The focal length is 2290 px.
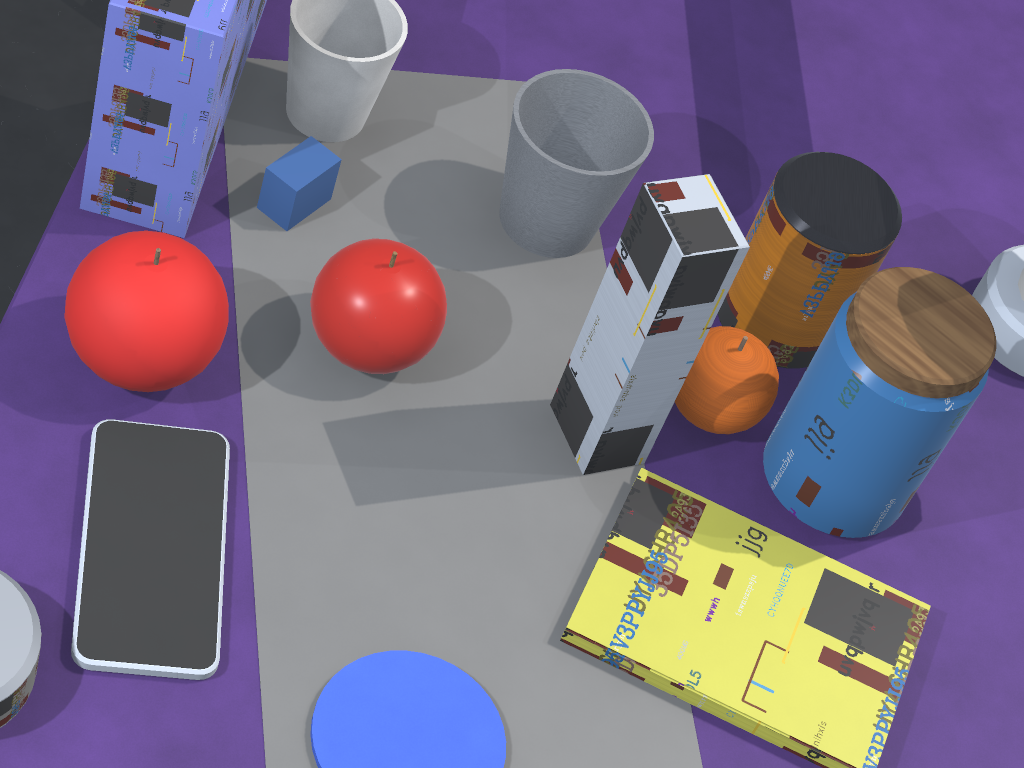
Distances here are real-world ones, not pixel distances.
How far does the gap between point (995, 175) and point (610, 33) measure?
10.30 inches

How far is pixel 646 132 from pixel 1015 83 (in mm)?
355

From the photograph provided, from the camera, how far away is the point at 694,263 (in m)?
1.10

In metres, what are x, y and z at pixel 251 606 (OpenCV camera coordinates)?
(-0.129, 0.110, 1.130)

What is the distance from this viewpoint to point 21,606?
105.9 cm

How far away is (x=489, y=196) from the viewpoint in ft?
4.39

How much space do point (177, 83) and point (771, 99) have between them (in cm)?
43.6

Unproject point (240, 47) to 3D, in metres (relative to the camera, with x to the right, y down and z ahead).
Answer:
(-0.152, -0.189, 1.282)

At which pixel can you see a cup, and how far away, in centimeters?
(336, 81), 128.6 centimeters

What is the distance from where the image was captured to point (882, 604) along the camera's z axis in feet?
3.97

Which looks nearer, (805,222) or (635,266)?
(635,266)

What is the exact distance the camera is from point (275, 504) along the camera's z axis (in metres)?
1.17

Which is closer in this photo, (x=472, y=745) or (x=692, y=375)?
(x=472, y=745)

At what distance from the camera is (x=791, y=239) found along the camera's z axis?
4.062 feet

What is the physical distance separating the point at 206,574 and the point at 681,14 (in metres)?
0.55

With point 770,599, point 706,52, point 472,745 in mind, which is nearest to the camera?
point 472,745

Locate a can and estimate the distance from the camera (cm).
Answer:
[810,252], 123.6 cm

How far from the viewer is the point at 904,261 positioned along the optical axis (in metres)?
1.39

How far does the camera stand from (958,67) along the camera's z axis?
151.6cm
